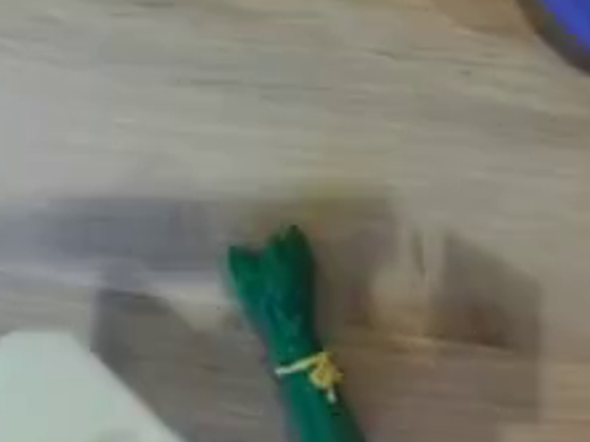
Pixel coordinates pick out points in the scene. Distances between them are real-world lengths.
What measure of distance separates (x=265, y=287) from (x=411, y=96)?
0.108 meters

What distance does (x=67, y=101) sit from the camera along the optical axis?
404 millimetres

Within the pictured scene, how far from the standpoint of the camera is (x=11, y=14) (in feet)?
1.324

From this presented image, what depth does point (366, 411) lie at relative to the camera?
40.9 cm

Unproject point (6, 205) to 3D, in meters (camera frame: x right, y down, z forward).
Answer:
(-0.120, -0.007, 0.397)

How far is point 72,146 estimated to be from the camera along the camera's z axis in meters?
0.402

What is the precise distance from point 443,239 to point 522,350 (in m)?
0.059

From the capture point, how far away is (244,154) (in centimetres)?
41.2

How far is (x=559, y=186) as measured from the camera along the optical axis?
429mm

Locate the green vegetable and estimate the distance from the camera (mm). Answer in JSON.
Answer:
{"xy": [300, 361], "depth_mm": 386}

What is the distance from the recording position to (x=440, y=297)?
0.418m

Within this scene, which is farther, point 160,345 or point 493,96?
point 493,96

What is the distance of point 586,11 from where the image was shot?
1.245 ft

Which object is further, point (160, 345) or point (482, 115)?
point (482, 115)

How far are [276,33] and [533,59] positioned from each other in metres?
0.115

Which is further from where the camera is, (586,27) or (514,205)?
(514,205)

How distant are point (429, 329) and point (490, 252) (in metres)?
0.043

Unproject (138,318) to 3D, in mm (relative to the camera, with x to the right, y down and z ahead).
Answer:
(-65, 41, 400)
